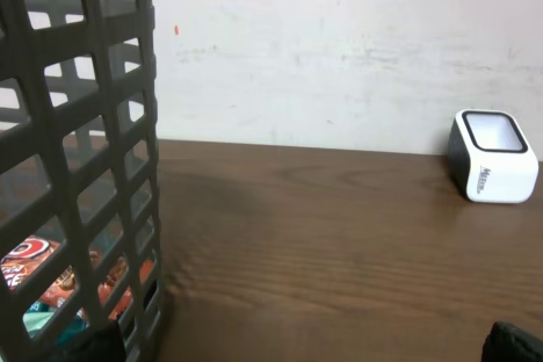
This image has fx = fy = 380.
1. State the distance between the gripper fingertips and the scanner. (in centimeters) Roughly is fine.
Roughly 44 cm
